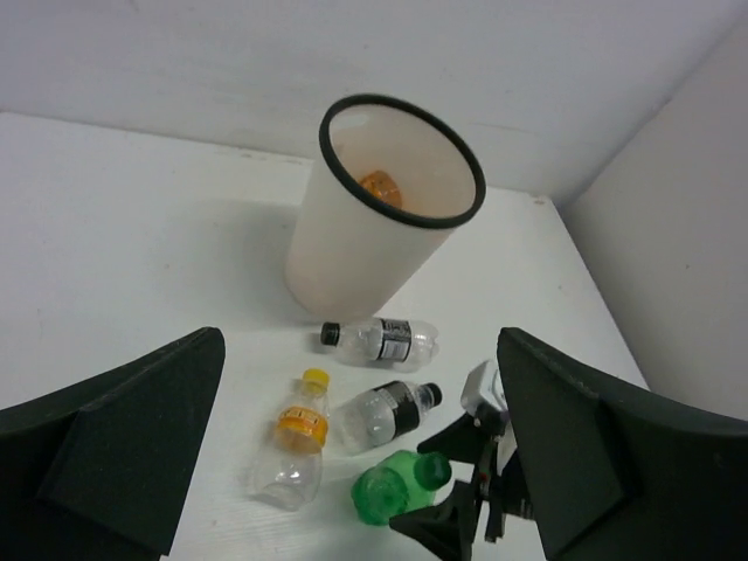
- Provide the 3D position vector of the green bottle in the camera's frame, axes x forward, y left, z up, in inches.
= (17.4, -0.9, -7.6)
